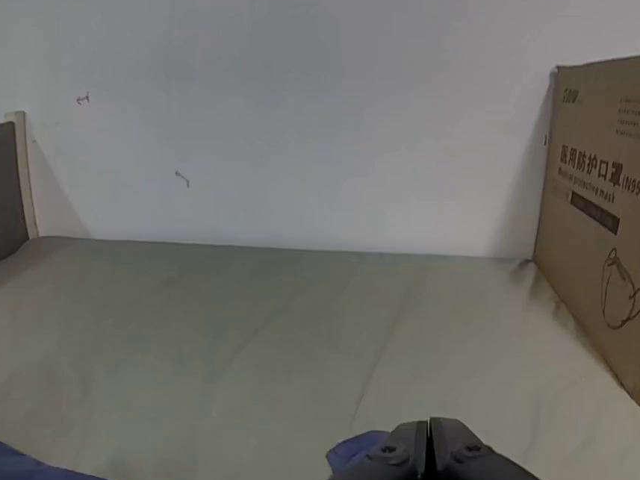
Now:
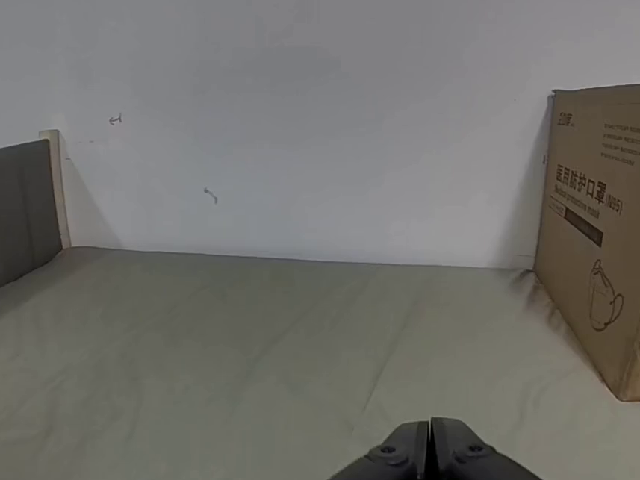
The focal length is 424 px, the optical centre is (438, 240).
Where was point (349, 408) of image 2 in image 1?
[333, 424]
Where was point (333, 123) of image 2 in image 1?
[316, 98]
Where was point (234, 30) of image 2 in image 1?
out of view
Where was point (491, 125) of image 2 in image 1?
[490, 102]
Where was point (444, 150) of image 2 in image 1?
[438, 129]
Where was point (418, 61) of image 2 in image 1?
[411, 32]
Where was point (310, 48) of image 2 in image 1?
[292, 16]
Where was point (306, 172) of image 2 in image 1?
[286, 152]
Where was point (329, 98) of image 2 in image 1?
[313, 71]
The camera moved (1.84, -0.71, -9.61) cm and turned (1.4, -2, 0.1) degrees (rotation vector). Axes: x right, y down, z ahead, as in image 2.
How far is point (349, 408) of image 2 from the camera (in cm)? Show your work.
In image 1: (333, 424)
Lens distortion: too large to triangulate
Depth ≈ 56.5 cm
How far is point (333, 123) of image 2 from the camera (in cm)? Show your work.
In image 1: (316, 98)
Lens distortion: too large to triangulate
Depth ≈ 105.4 cm
